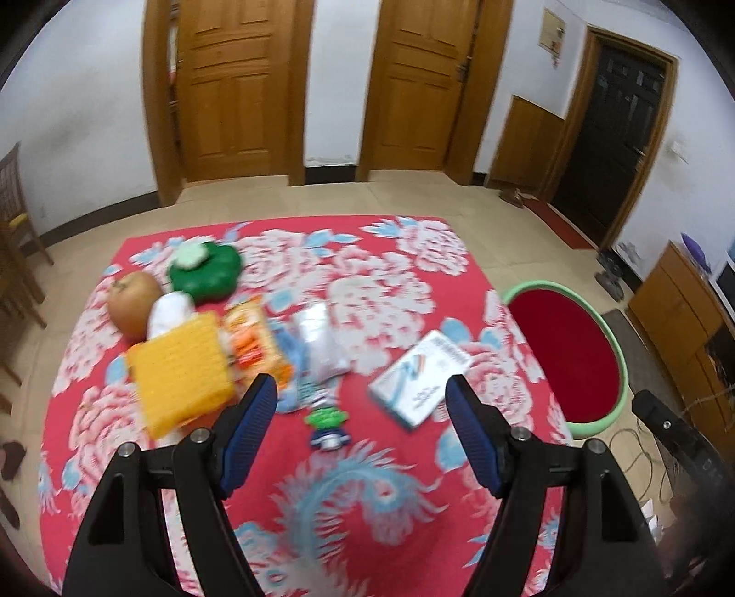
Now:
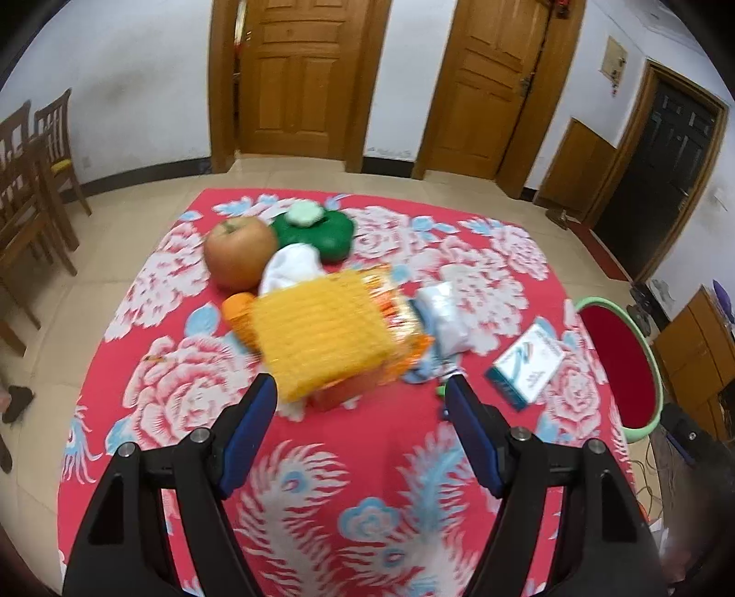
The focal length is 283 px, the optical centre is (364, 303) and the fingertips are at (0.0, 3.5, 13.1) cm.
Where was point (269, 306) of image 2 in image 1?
[142, 357]
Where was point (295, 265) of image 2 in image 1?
[166, 314]
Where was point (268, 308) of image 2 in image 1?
[141, 359]
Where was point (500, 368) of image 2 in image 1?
[377, 389]
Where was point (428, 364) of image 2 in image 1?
[293, 394]
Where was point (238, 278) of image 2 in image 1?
[135, 329]
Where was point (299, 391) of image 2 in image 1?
[160, 430]
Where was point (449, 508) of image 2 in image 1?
[327, 536]
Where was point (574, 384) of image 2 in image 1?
[494, 389]
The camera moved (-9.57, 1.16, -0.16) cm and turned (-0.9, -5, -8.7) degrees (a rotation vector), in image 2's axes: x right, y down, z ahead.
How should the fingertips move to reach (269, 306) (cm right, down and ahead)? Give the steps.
In image 1: (142, 357)
Lens distortion: too large to triangulate
Estimated depth: about 18.0 cm
Right of the camera: about -6.2 cm
Down from the camera: about 0.2 cm
From the fingertips = (right, down, depth) - fingertips = (-6.2, 0.2, 18.0) - (0.0, 3.5, 13.1) = (-6.2, -3.3, 4.9) cm
Between the fingers? no
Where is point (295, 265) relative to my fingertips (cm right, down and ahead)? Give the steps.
In image 1: (166, 314)
Lens distortion: too large to triangulate
Estimated depth: about 21.3 cm
Right of the camera: about -5.3 cm
Down from the camera: about -3.0 cm
From the fingertips = (right, down, depth) - fingertips = (-5.3, -3.0, 21.3) - (0.0, 3.5, 13.1) = (-5.3, -6.5, 8.2) cm
Between the fingers? no
